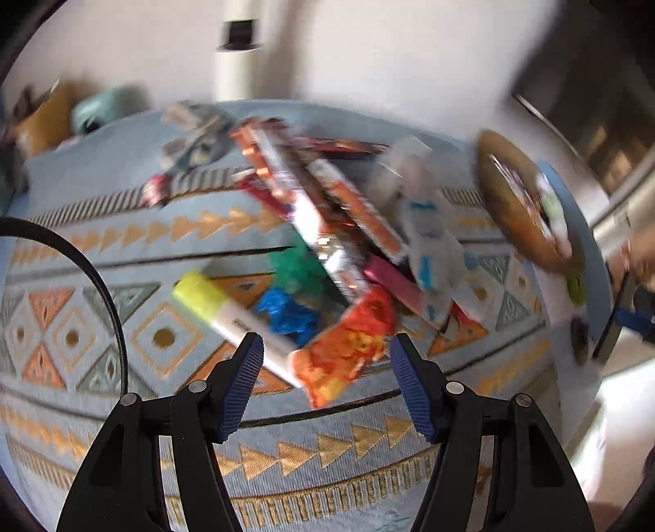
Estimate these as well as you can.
**From the surface at [414, 330], how far is the surface at [364, 418]?**
Estimated: 0.083 meters.

**Which is the more faraway one, the long orange-and-silver packet near [303, 213] or the surface at [242, 251]?**
The more distant is the surface at [242, 251].

**Locate the yellow highlighter with one point.**
[201, 298]

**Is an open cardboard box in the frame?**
no

**how far apart the surface at [295, 488] and the surface at [528, 356]**
It's about 0.285 meters.

**Any idea how far the orange snack packet near [348, 351] is from the surface at [386, 225]?**
Approximately 0.098 meters.

